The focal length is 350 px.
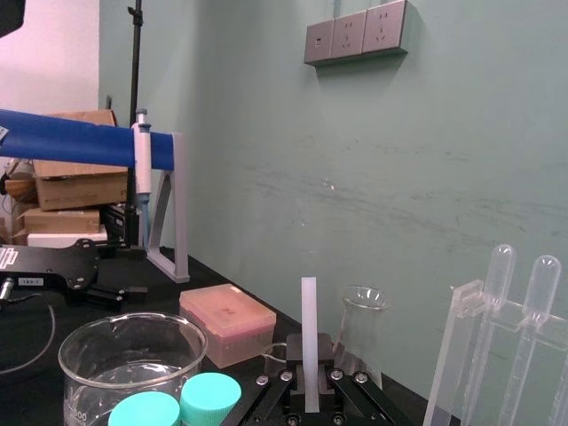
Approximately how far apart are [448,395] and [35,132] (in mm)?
604

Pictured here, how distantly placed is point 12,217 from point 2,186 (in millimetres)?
164

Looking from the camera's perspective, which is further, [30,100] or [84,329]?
[30,100]

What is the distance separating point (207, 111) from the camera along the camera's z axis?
4.179ft

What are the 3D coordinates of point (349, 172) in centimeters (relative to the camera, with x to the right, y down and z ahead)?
(14.3, -10.7, 81.1)

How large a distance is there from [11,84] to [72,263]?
250.0cm

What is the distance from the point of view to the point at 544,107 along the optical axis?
20.97 inches

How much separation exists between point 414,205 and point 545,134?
239mm

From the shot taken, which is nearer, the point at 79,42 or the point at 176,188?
the point at 176,188

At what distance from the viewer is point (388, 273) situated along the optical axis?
743mm

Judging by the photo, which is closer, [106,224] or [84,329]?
[84,329]

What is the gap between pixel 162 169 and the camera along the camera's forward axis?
0.646 meters

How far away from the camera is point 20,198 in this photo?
5.750 feet

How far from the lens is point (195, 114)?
134.3cm

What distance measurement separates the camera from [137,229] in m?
1.209

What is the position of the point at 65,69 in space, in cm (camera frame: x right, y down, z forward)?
(-148.8, -99.9, 231.6)

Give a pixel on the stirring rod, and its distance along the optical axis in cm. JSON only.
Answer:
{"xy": [308, 337], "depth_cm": 15.5}

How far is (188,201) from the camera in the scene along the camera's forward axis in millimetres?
1403
